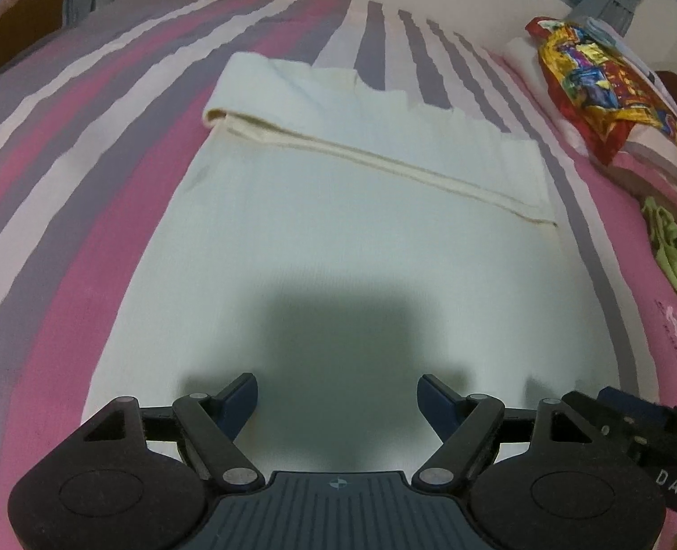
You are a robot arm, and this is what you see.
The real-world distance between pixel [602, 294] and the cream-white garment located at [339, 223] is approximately 305 millimeters.
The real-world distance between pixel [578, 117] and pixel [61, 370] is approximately 874 millimeters.
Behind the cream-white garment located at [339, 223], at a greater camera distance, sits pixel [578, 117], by 299 millimeters.
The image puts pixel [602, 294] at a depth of 290 millimeters.
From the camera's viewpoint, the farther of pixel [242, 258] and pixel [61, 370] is pixel [242, 258].
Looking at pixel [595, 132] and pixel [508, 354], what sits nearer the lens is pixel [508, 354].
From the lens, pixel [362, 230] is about 233 millimeters away.
